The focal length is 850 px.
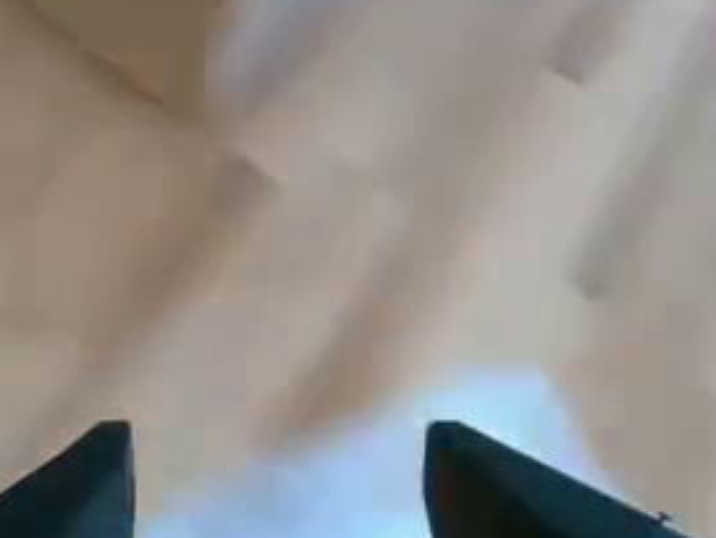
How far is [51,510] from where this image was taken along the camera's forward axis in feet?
0.24

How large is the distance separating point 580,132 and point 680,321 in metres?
0.11

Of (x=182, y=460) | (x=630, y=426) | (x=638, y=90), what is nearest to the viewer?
(x=182, y=460)

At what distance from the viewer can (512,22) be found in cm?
49.6

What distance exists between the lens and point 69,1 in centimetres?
41.2

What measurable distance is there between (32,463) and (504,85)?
0.31 m

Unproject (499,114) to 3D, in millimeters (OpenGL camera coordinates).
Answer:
(72, 81, -473)

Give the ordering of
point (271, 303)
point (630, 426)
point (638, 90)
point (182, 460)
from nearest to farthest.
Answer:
point (182, 460) < point (271, 303) < point (630, 426) < point (638, 90)

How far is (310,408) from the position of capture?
38.5 cm

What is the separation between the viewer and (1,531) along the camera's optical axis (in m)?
0.07

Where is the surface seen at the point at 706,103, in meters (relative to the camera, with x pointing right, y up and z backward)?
(0.191, 0.092, -0.521)

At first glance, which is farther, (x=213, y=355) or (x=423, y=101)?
(x=423, y=101)

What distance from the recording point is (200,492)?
357 millimetres

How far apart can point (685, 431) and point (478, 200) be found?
15.2 centimetres

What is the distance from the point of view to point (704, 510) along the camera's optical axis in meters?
0.43

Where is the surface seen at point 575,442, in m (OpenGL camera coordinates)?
(0.102, -0.083, -0.425)

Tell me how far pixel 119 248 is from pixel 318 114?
0.12m

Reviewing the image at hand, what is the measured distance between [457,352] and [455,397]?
0.072 ft

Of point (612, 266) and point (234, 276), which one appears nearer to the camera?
point (234, 276)

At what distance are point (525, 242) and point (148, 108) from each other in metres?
0.20

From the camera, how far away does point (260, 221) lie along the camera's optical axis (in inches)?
16.03

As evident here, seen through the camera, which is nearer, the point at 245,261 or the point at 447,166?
the point at 245,261

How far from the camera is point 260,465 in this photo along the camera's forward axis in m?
0.37
